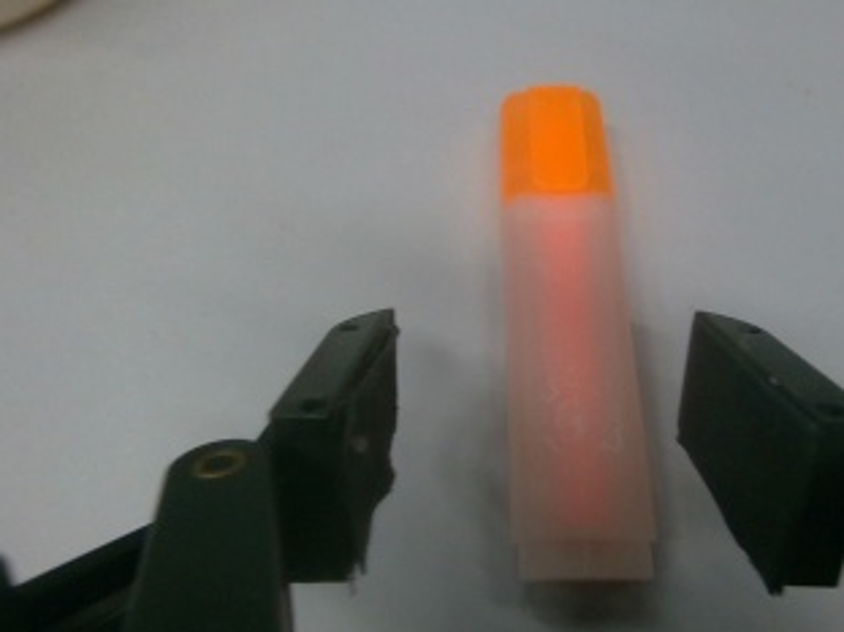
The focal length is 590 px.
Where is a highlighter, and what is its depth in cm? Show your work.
Pixel: (576, 340)
Edge pixels: (507, 335), (632, 331)
Size in pixels = √((632 - 507)² + (335 - 331)²) = 125 px
True size ≈ 2.6 cm
Depth = focal length × true size / size in pixels = 590 × 2.6 / 125 = 12.3 cm
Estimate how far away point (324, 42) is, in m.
0.18
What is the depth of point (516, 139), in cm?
14.3
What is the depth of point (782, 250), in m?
0.14
